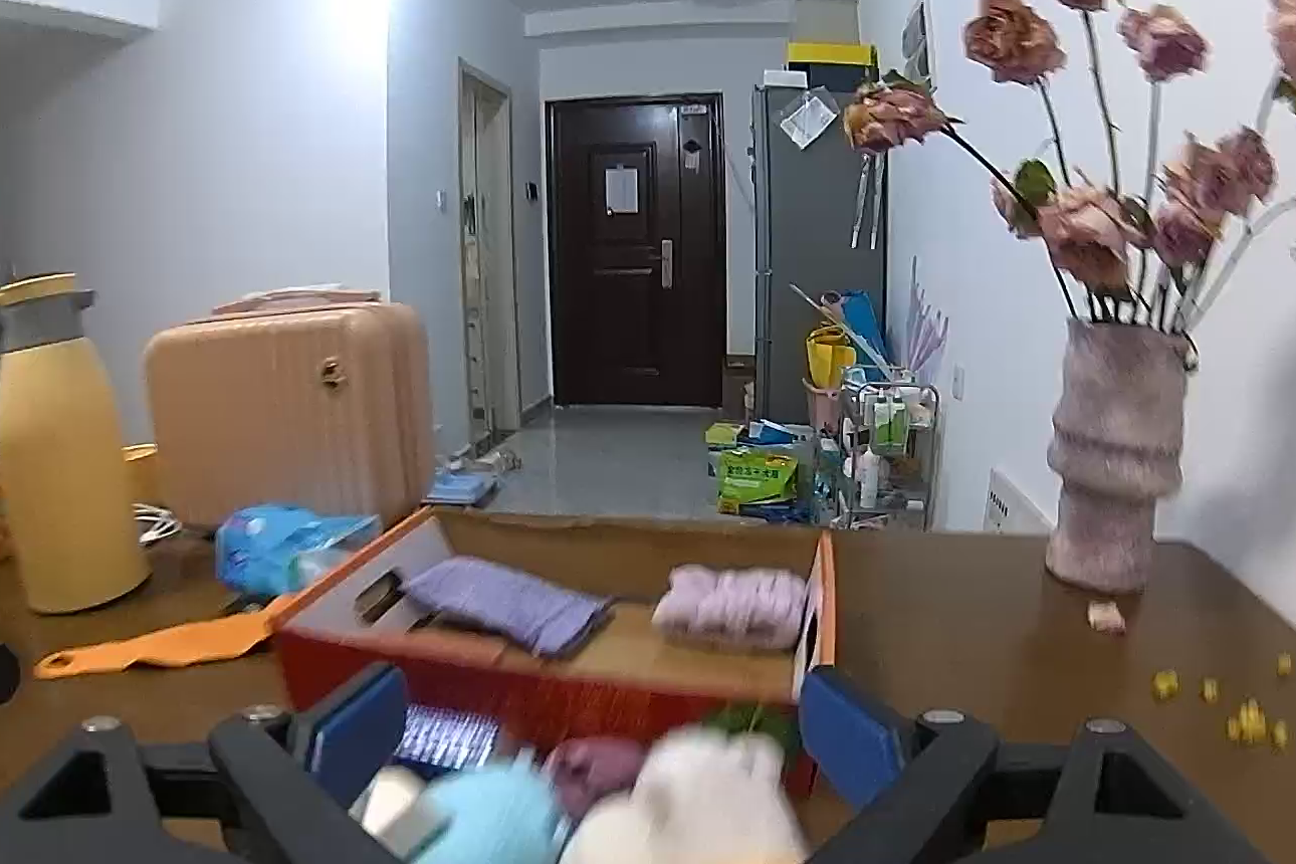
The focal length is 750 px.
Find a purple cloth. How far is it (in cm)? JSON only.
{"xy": [540, 616], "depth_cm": 53.4}
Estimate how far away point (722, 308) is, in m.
4.712
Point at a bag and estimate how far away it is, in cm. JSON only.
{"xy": [288, 398], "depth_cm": 67.4}
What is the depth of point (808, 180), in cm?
281.5
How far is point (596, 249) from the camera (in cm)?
474.7
